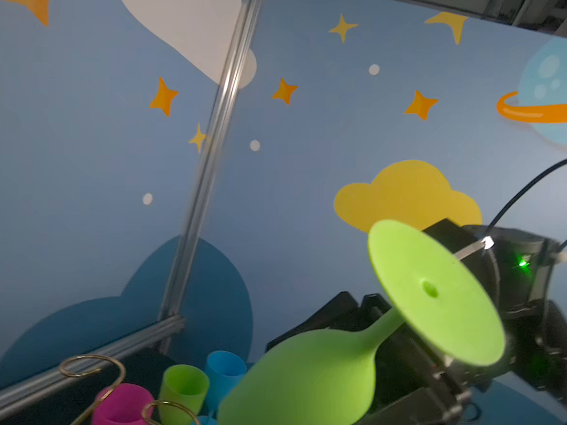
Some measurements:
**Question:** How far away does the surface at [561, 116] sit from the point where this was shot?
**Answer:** 0.606 metres

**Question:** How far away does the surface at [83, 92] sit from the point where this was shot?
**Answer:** 0.515 metres

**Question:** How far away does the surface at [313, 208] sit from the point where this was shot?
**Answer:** 0.759 metres

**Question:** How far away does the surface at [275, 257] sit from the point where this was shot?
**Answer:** 0.793 metres

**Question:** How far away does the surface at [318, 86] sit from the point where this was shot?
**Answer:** 0.749 metres

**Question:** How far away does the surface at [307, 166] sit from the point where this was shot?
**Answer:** 0.761 metres

